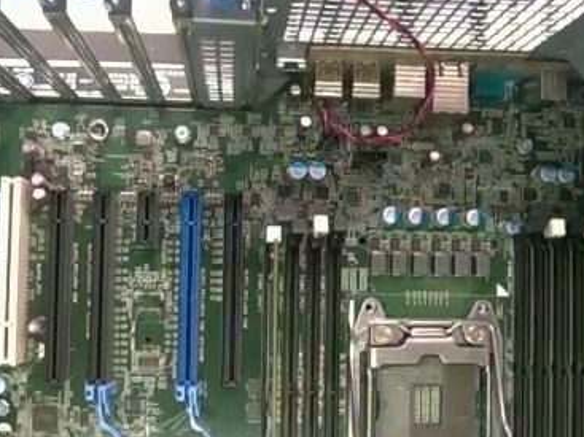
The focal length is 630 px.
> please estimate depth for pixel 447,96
It's 291mm away.
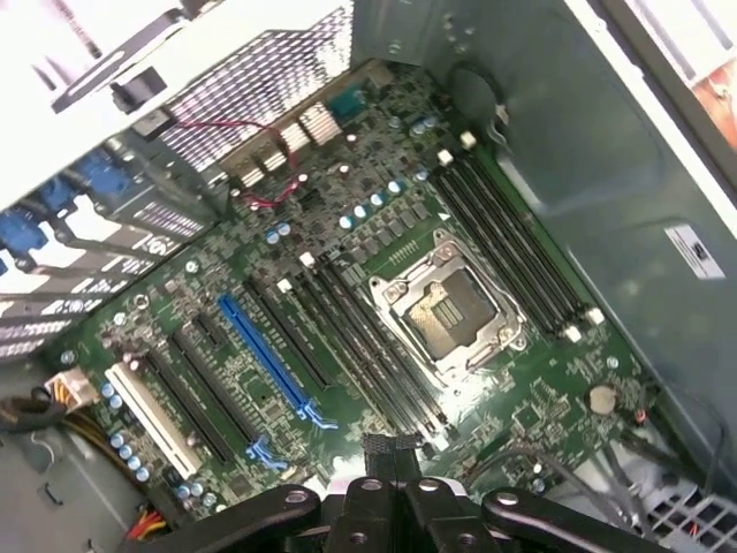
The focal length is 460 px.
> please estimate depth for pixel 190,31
It's 161mm away.
